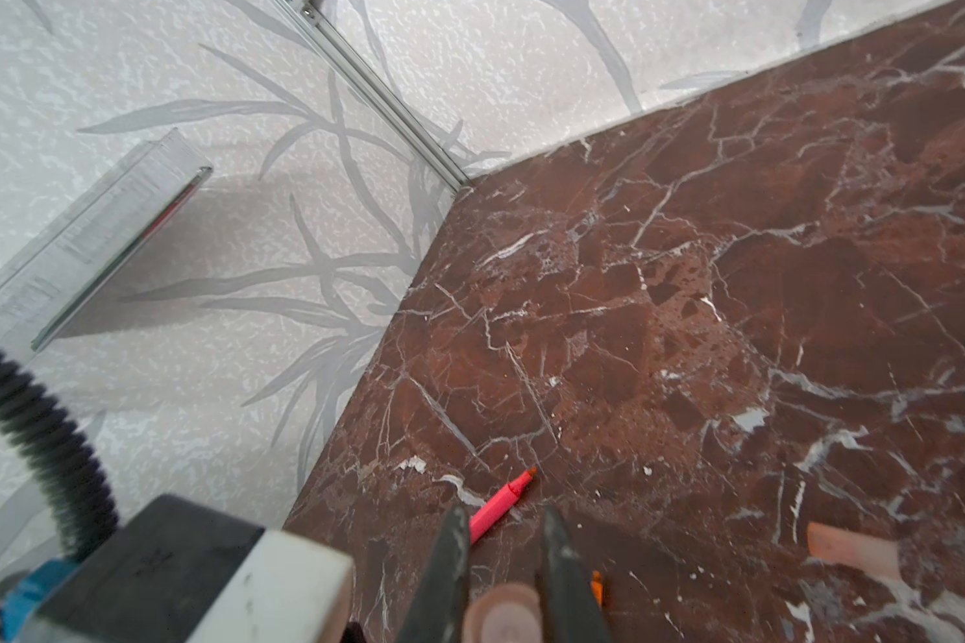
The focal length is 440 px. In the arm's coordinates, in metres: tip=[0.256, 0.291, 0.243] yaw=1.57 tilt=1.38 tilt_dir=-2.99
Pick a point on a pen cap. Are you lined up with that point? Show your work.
Pen cap: at (502, 626)
Going straight down, the gripper lands at: (491, 525)
Offset right in the picture ~ 0.015 m
Offset up in the picture ~ -0.021 m
Picture right, in the arm's axes = (cos(yaw), sin(yaw)) = (cos(1.57), sin(1.57)) = (0.001, 1.000)
Picture up, in the arm's axes = (-sin(yaw), cos(yaw)) = (-1.000, 0.001)
Move = offset right * picture right + offset up * picture up = 0.015 * (0.001, 1.000) + (-0.021) * (-1.000, 0.001) = (0.021, 0.015) m
New position = tip + move = (0.256, 0.291) + (0.021, 0.015) = (0.277, 0.306) m
Length of the move = sqrt(0.021**2 + 0.015**2) = 0.026 m
Lined up (within 0.02 m)? 0.026 >= 0.02, so no
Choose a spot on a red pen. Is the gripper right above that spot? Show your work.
Red pen: at (507, 496)
Going straight down, the gripper lands at: (491, 525)
Offset right in the picture ~ -0.162 m (measured parallel to the ground, though from here the point appears right of the landing spot)
Offset up in the picture ~ 0.126 m
Picture right, in the arm's axes = (cos(yaw), sin(yaw)) = (cos(1.57), sin(1.57)) = (0.001, 1.000)
Picture up, in the arm's axes = (-sin(yaw), cos(yaw)) = (-1.000, 0.001)
Move = offset right * picture right + offset up * picture up = -0.162 * (0.001, 1.000) + 0.126 * (-1.000, 0.001) = (-0.126, -0.162) m
New position = tip + move = (0.256, 0.291) + (-0.126, -0.162) = (0.130, 0.129) m
Length of the move = sqrt((-0.126)**2 + (-0.162)**2) = 0.205 m
Lined up (within 0.02 m)? 0.205 >= 0.02, so no
